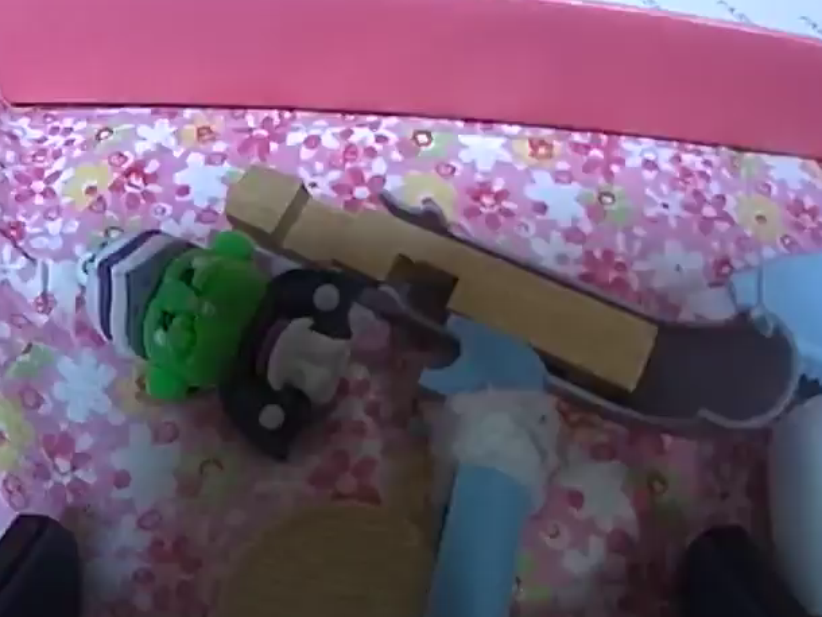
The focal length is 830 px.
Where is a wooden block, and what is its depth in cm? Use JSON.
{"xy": [547, 328], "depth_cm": 12.6}
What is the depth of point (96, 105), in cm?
17.3
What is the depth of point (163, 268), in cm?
12.5
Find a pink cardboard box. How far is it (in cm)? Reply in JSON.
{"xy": [545, 58], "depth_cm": 15.2}
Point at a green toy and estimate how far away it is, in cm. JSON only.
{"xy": [193, 314], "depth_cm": 12.2}
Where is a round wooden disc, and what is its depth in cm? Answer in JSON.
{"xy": [321, 606], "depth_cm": 9.6}
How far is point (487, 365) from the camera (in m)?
0.113
